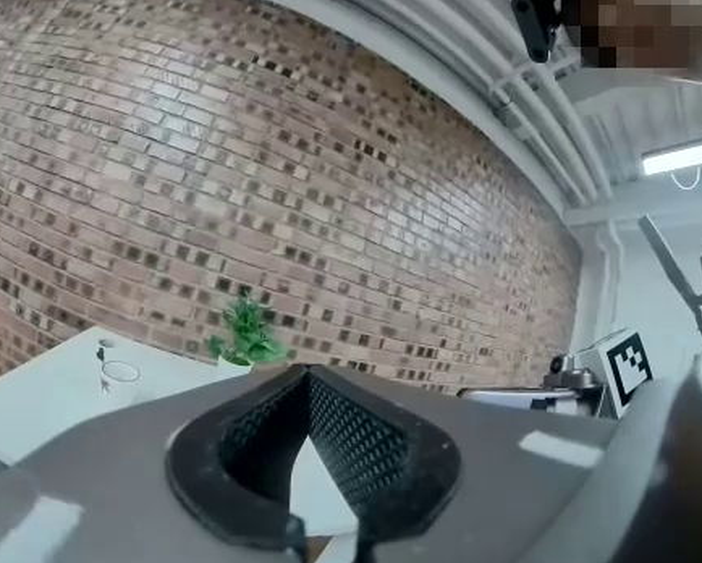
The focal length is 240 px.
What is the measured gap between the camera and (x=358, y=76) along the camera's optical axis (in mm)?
941

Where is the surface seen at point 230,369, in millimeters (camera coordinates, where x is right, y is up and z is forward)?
(-335, -263, 632)

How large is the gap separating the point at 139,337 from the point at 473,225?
1.651m

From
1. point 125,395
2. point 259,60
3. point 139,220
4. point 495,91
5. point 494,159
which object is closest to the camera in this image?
point 125,395

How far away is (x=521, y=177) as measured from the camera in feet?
5.422

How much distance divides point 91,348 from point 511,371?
2.332 metres

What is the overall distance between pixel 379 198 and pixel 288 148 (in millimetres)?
437

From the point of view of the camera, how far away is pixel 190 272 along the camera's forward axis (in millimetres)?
698

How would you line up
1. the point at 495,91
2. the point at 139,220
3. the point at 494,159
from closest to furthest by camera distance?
1. the point at 139,220
2. the point at 495,91
3. the point at 494,159

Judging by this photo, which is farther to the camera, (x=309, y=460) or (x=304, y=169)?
(x=304, y=169)

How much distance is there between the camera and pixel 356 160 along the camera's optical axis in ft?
3.159

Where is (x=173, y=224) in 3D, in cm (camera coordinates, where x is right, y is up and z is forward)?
(-58.2, 18.3, 65.7)

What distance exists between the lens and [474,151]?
1349 mm

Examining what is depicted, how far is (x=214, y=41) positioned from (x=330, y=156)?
72.4 centimetres

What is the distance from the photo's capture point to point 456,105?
125.5 cm

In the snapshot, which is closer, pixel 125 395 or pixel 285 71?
pixel 125 395

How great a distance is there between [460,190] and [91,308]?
69.05 inches

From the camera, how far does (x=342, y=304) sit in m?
0.977

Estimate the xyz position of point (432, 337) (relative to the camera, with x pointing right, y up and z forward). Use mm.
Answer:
(412, -282, 1234)

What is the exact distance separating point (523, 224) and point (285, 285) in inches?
69.27

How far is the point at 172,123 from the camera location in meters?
0.605

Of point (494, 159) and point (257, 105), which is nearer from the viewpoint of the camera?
point (257, 105)

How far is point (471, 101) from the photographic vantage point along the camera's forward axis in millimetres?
1327
